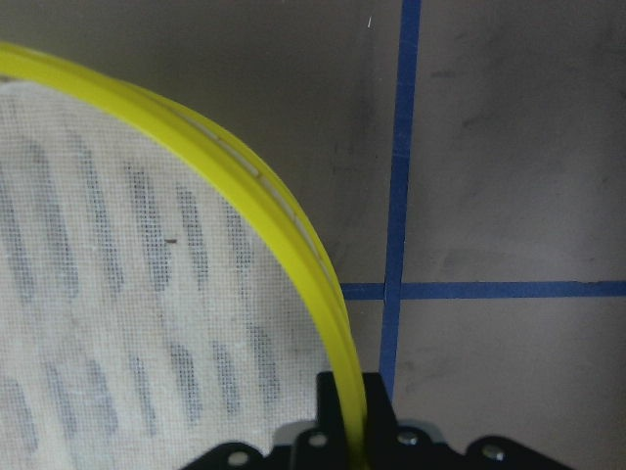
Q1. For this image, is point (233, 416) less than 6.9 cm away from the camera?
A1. No

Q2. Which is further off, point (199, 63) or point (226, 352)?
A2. Point (199, 63)

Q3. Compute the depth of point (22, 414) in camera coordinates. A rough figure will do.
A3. 16 cm

